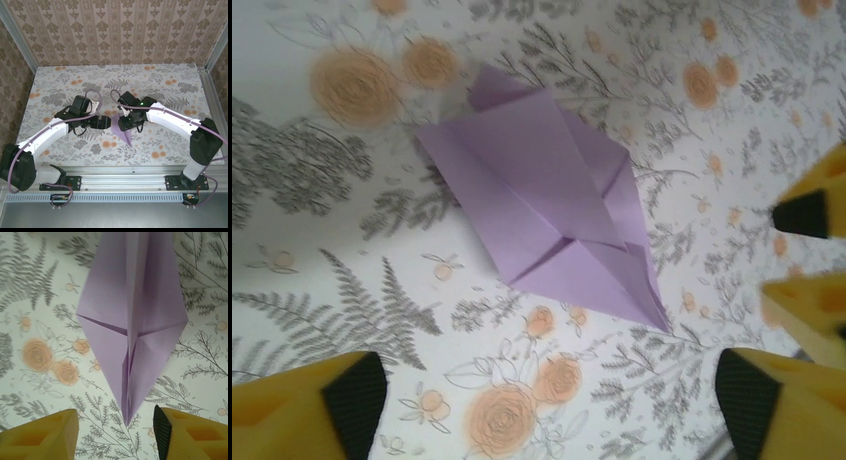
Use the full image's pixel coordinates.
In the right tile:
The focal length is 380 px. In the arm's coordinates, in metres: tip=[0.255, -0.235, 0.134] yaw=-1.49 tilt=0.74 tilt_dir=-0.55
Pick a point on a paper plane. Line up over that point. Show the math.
Paper plane: at (539, 197)
Spot straight below the gripper: (441, 321)
Error right in the image ≈ 0.053 m
Error up in the image ≈ 0.069 m
Image right, in the arm's axes = (cos(yaw), sin(yaw)) = (cos(-1.49), sin(-1.49)) = (0.081, -0.997)
Image up, in the arm's axes = (-sin(yaw), cos(yaw)) = (0.997, 0.081)
Move = error right × image right + error up × image up = 0.053 × (0.081, -0.997) + 0.069 × (0.997, 0.081) = (0.073, -0.047) m
Target = tip + move = (0.255, -0.235) + (0.073, -0.047) = (0.328, -0.282) m
Length of the move = √(0.073² + (-0.047)²) = 0.087 m
Already lined up (within 0.02 m)? 0.087 ≥ 0.02, so no
